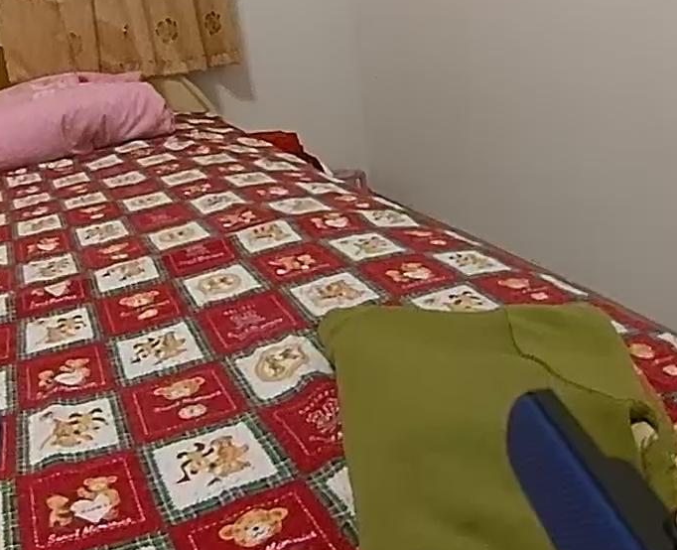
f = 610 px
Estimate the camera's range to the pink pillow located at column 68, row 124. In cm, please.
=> 132
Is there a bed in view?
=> Yes, there is.
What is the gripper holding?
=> It doesn't appear to be holding anything, though its blue finger is over a green cloth.
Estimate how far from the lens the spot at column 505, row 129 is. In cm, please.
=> 170
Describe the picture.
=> A bed with a red and white patchwork-style teddy bear cover stands by a plain wall, with a pink pillow at the far end, a green cloth item in front and a patterned curtain behind.
